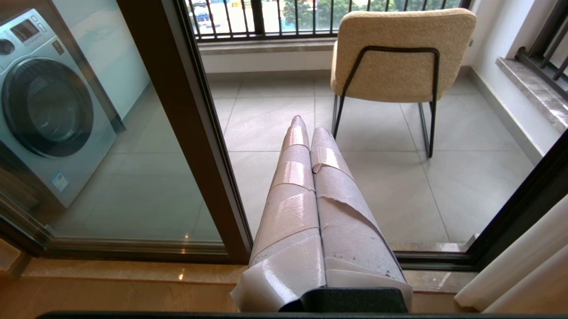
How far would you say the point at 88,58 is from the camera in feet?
1.900

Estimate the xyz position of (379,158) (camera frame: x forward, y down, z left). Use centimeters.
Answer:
(167.0, -4.7, -54.1)

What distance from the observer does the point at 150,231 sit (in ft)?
3.748

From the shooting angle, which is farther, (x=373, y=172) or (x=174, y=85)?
(x=373, y=172)

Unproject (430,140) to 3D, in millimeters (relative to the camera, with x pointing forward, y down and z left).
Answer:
(1593, -149, -797)

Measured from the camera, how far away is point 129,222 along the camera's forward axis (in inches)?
43.06

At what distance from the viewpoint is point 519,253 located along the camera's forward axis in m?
0.729

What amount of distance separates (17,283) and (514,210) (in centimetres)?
193.4

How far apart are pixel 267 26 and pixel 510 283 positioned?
6.818ft

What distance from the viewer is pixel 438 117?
1.910m

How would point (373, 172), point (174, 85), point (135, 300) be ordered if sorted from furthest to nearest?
point (373, 172) → point (135, 300) → point (174, 85)

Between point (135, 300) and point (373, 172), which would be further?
point (373, 172)

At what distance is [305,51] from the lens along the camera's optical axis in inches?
86.46

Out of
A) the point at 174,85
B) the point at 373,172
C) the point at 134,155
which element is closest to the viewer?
the point at 174,85

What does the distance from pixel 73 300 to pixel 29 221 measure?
37.1cm

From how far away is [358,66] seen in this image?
1329mm

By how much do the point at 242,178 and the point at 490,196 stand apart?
1284 mm

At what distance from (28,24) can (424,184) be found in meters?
1.607

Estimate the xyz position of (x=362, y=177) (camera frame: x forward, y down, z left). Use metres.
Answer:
(1.580, 0.059, -0.417)

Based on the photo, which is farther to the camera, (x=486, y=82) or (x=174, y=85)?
(x=486, y=82)

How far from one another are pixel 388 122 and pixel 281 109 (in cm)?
72.6

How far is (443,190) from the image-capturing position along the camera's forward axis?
149.4cm

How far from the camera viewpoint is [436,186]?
151.0 cm
